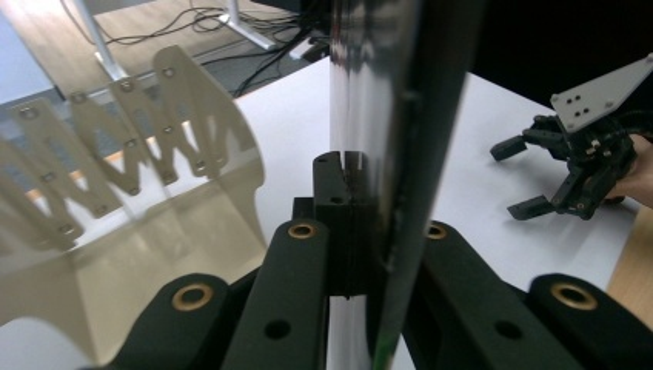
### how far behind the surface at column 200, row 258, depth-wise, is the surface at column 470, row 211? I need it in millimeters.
58

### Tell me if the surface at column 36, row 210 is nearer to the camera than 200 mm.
No.

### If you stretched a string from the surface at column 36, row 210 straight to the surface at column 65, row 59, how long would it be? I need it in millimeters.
1982

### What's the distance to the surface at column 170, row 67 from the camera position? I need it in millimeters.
288

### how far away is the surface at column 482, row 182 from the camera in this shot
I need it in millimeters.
426

